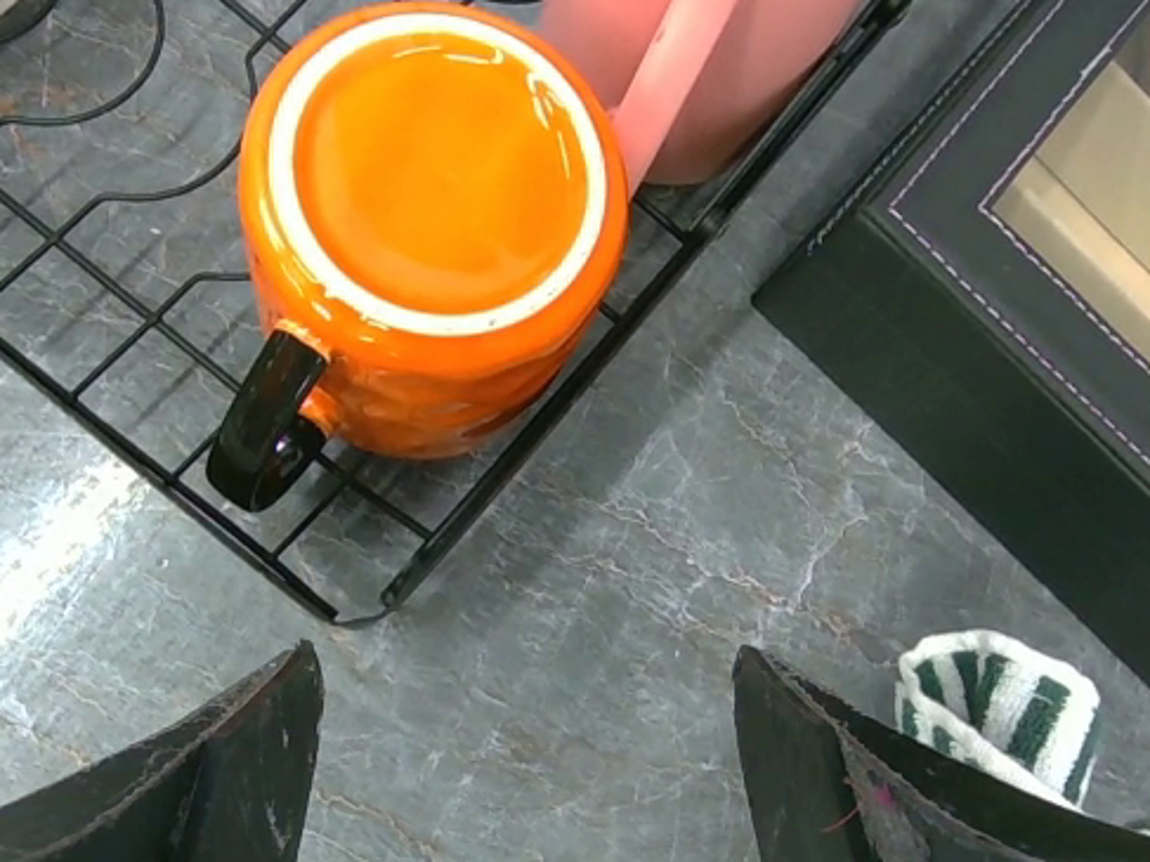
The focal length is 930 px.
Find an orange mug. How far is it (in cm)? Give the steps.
Pixel: (435, 173)
Opposite edges: (246, 130), (603, 292)
Span in pixels = √((603 − 246)² + (292 − 130)²) = 392 px
True span ≈ 8.0 cm
Distance = focal length × true span ÷ span in pixels = 930 × 8.0 ÷ 392 = 19.0 cm
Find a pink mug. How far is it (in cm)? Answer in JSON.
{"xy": [693, 62], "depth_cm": 21.3}
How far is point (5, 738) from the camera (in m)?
0.27
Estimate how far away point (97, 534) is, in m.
0.28
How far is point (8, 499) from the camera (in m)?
0.27
